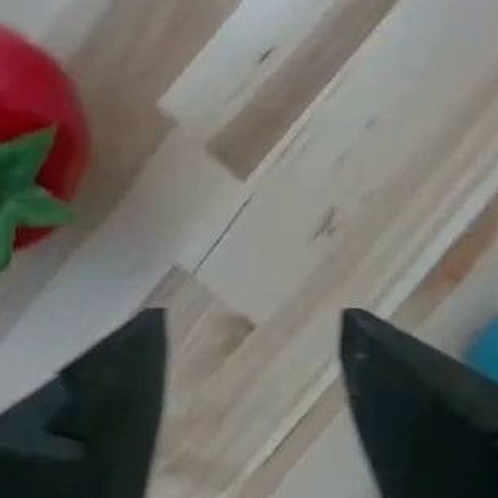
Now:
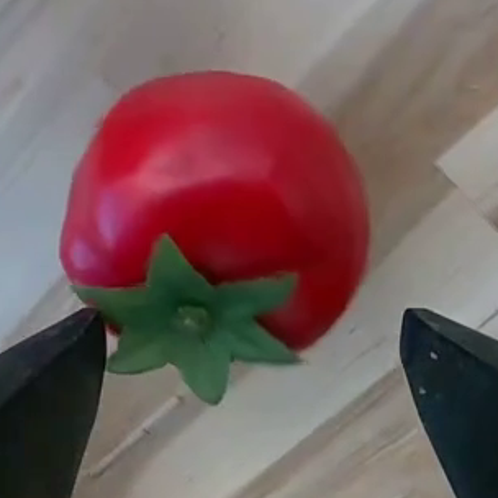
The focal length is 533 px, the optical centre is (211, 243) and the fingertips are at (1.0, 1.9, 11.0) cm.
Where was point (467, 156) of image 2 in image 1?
[180, 96]
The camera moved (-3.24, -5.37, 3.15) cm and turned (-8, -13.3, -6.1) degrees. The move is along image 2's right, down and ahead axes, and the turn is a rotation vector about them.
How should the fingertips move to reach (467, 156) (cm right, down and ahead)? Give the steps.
In image 1: (180, 96)
Lens distortion: small
Corrected for the turn = (180, 96) rotated by (8, 13.3, 6.1) degrees = (328, 13)
Shift in y = 13 − 156 = -143 px
Pixels from centre = 13 − 243 = -230 px
Depth = (focal length × move down − pixels from centre × move ahead) ÷ shift = (533 × (-5.37) − (-230) × 3.15) ÷ (-143) = (-2862.21 − (-724.5)) ÷ (-143) = -2137.71 ÷ (-143) = 14.9 cm
Right of the camera = (x − centre x) × depth ÷ focal length = (467 − 211) × 14.9 ÷ 533 = 7.2 cm
Down from the camera = (y − centre y) × depth ÷ focal length = (156 − 243) × 14.9 ÷ 533 = -2.4 cm
Offset = (right, down, depth) − fingertips = (7.2, -2.4, 14.9) − (1.0, 1.9, 11.0) = (6.2, -4.3, 3.9) cm
Between the fingers? no
